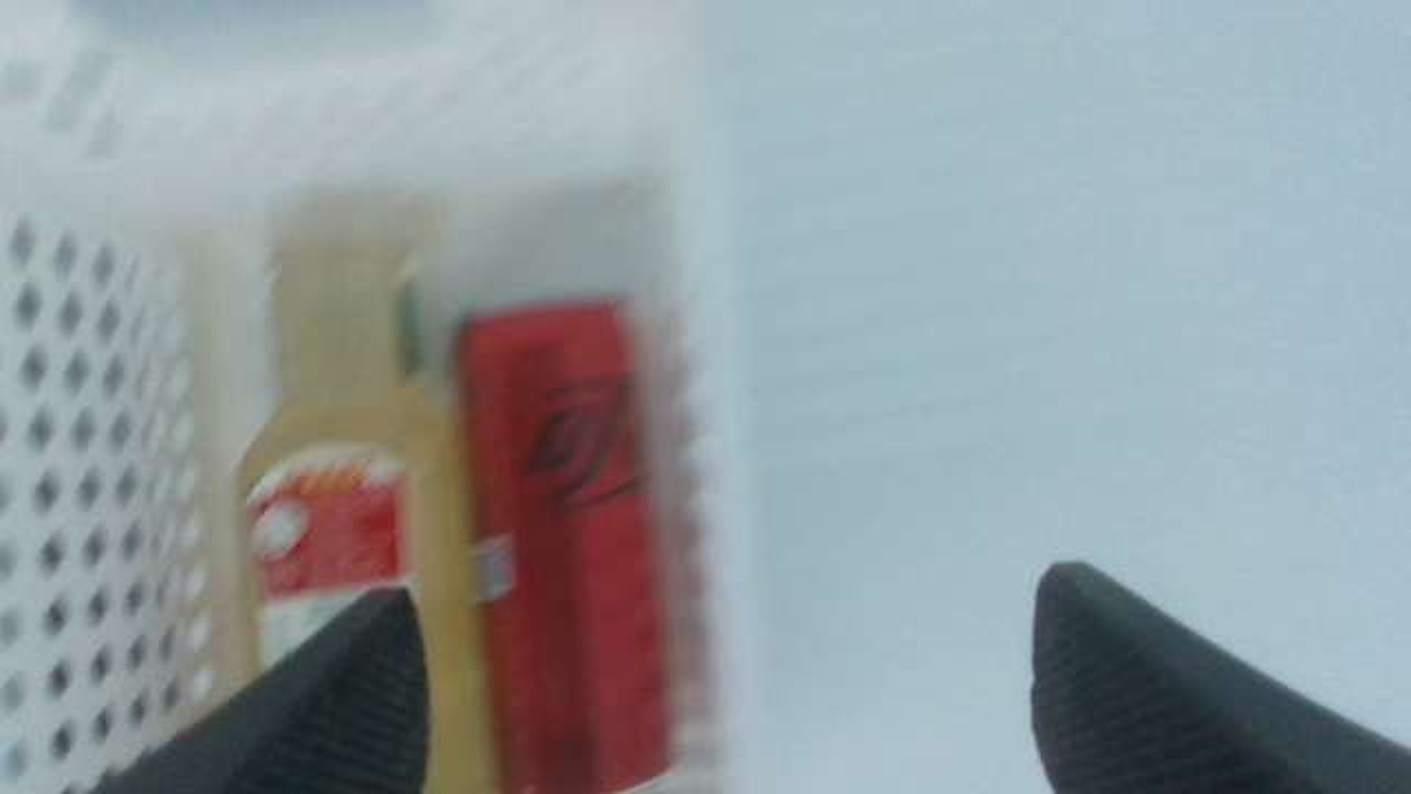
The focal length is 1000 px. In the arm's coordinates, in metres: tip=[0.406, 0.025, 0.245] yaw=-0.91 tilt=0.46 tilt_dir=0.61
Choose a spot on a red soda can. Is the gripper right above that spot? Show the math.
Red soda can: at (561, 576)
Where the gripper would land: (707, 549)
Error right in the image: about -0.040 m
Error up in the image: about -0.002 m
Image right, in the arm's axes = (cos(yaw), sin(yaw)) = (cos(-0.91), sin(-0.91)) = (0.614, -0.790)
Image up, in the arm's axes = (-sin(yaw), cos(yaw)) = (0.790, 0.614)
Move = error right * image right + error up * image up = -0.040 * (0.614, -0.790) + (-0.002) * (0.790, 0.614) = (-0.026, 0.030) m
New position = tip + move = (0.406, 0.025) + (-0.026, 0.030) = (0.380, 0.055) m
Distance to move = sqrt((-0.026)^2 + 0.030^2) = 0.040 m
Lined up (within 0.02 m)? 0.040 >= 0.02, so no
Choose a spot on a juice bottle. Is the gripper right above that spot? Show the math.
Juice bottle: at (331, 508)
Where the gripper would land: (707, 549)
Error right in the image: about -0.096 m
Error up in the image: about 0.018 m
Image right, in the arm's axes = (cos(yaw), sin(yaw)) = (cos(-0.91), sin(-0.91)) = (0.614, -0.790)
Image up, in the arm's axes = (-sin(yaw), cos(yaw)) = (0.790, 0.614)
Move = error right * image right + error up * image up = -0.096 * (0.614, -0.790) + 0.018 * (0.790, 0.614) = (-0.045, 0.087) m
New position = tip + move = (0.406, 0.025) + (-0.045, 0.087) = (0.361, 0.112) m
Distance to move = sqrt((-0.045)^2 + 0.087^2) = 0.098 m
Lined up (within 0.02 m)? 0.098 >= 0.02, so no
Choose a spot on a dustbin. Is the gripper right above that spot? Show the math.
Dustbin: at (91, 442)
Where the gripper would land: (707, 549)
Error right in the image: about -0.165 m
Error up in the image: about 0.037 m
Image right, in the arm's axes = (cos(yaw), sin(yaw)) = (cos(-0.91), sin(-0.91)) = (0.614, -0.790)
Image up, in the arm's axes = (-sin(yaw), cos(yaw)) = (0.790, 0.614)
Move = error right * image right + error up * image up = -0.165 * (0.614, -0.790) + 0.037 * (0.790, 0.614) = (-0.072, 0.153) m
New position = tip + move = (0.406, 0.025) + (-0.072, 0.153) = (0.334, 0.178) m
Distance to move = sqrt((-0.072)^2 + 0.153^2) = 0.169 m
Lined up (within 0.02 m)? 0.169 >= 0.02, so no
